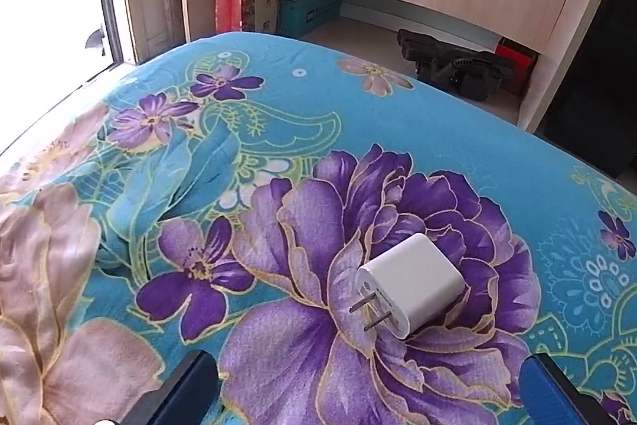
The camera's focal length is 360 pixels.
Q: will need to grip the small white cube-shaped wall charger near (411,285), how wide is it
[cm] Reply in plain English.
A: The small white cube-shaped wall charger near (411,285) is roughly 5.6 cm across.
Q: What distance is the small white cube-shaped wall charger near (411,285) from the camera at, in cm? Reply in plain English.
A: The distance from the camera to the small white cube-shaped wall charger near (411,285) is 18.1 cm.
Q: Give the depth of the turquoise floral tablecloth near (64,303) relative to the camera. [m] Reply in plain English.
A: In camera coordinates, the turquoise floral tablecloth near (64,303) has a depth of 0.153 m.
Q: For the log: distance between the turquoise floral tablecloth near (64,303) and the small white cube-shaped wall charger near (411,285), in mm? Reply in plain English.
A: The real-world distance between the turquoise floral tablecloth near (64,303) and the small white cube-shaped wall charger near (411,285) is approximately 198 mm.
